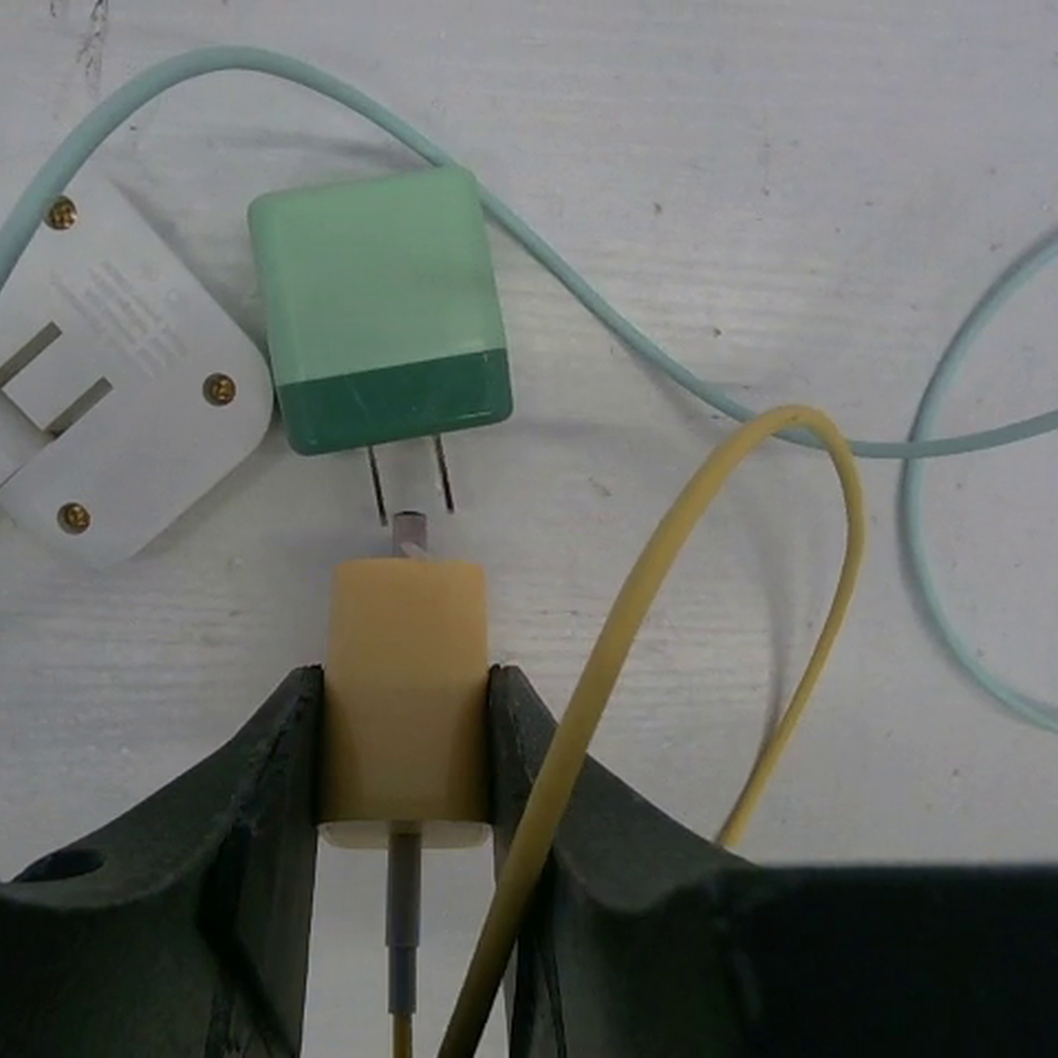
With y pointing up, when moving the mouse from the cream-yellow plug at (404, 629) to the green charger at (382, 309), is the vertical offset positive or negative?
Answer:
Positive
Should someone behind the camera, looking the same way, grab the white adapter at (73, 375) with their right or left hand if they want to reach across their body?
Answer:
Right
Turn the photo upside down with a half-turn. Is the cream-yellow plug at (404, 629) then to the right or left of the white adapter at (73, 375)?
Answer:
Left
